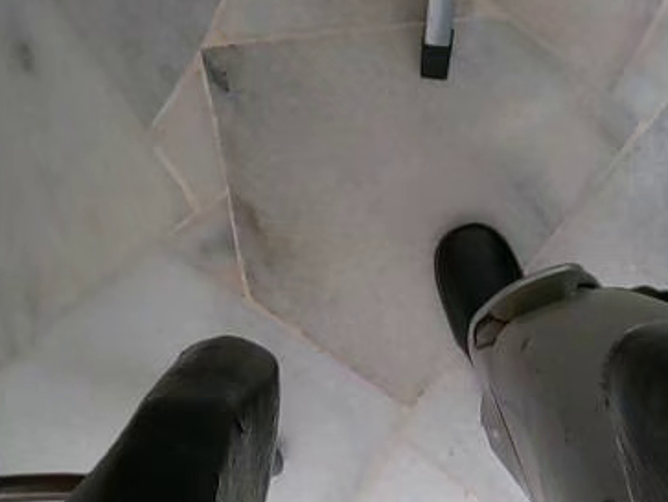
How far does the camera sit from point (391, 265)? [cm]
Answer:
Depth: 63.5 cm.
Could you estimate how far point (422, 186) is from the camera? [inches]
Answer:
24.7 in, roughly.
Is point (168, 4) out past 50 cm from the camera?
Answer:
Yep.
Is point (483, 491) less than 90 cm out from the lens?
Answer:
Yep.
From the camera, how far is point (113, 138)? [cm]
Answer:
It's roughly 65.1 cm from the lens.
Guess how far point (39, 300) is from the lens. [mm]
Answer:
669 mm.
